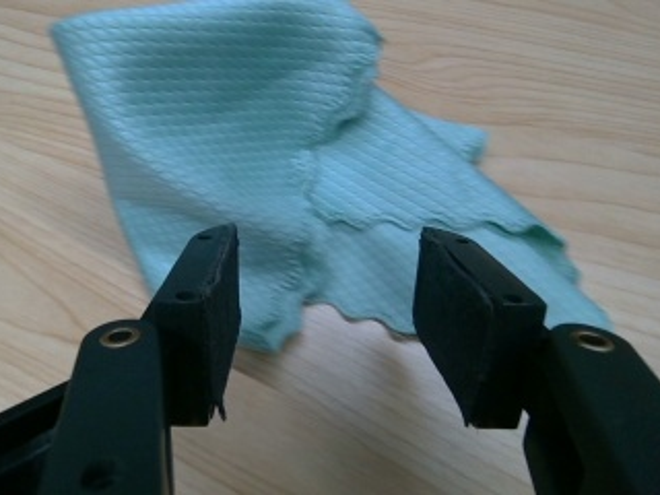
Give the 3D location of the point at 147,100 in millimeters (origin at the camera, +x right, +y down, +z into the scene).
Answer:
(-47, -38, 110)

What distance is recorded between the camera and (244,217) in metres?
0.121

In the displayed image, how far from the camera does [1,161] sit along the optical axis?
0.150 meters

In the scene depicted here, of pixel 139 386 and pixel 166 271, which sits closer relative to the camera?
pixel 139 386

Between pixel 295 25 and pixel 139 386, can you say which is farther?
pixel 295 25

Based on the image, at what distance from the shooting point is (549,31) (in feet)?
0.652

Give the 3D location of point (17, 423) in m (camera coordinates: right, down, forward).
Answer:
(-0.044, 0.025, 0.058)

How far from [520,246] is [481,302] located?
6.2 centimetres

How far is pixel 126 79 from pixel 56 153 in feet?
0.222

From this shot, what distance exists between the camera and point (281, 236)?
123 millimetres

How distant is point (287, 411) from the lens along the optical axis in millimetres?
112

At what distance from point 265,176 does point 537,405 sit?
0.296 ft

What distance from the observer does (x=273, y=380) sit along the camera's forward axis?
0.115 meters

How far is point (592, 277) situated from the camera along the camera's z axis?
136 mm

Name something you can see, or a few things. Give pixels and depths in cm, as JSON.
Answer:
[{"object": "crumpled teal cloth", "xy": [289, 155], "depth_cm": 13.4}]

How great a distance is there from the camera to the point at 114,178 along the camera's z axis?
119 millimetres

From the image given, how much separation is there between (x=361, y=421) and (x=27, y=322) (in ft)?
0.317

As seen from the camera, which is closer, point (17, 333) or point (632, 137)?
point (17, 333)
